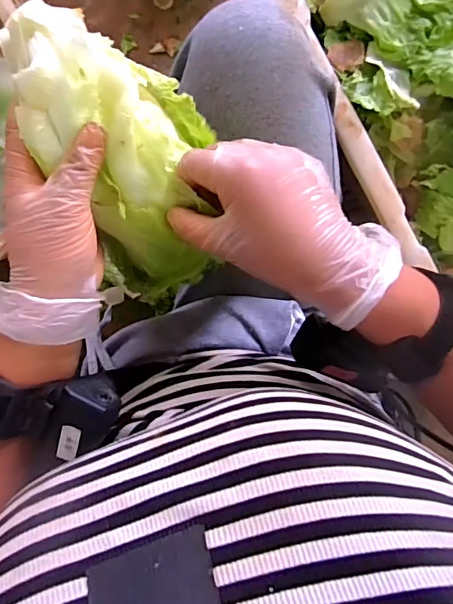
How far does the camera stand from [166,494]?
8.77 inches

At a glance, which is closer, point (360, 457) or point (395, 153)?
point (360, 457)

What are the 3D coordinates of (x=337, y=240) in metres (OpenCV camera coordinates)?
(0.061, -0.036, 0.255)

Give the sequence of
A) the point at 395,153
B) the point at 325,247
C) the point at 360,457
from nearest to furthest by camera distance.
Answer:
the point at 360,457, the point at 325,247, the point at 395,153

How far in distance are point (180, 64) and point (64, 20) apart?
157mm

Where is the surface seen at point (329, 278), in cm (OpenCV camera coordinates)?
(5.6, -1.5, 25.7)

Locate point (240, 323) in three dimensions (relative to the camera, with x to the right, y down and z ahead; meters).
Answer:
(0.011, 0.015, 0.419)

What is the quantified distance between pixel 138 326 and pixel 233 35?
10.38 inches

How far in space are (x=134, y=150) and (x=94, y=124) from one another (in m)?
0.029

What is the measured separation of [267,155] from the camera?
25.4cm

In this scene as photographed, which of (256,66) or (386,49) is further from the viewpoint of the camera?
(386,49)

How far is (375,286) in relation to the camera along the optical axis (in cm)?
25.5

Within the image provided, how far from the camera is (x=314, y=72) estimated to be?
13.99 inches

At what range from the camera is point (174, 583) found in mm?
202

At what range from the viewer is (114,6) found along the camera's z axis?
722 mm

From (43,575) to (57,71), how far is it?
241 millimetres

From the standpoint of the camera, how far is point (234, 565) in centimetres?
20.2

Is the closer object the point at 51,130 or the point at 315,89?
the point at 51,130

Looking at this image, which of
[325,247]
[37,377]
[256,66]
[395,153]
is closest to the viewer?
[325,247]

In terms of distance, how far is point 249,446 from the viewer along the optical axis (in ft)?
0.739

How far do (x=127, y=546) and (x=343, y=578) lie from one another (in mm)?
87

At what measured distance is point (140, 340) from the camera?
1.403 feet

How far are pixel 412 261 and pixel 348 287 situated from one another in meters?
0.204
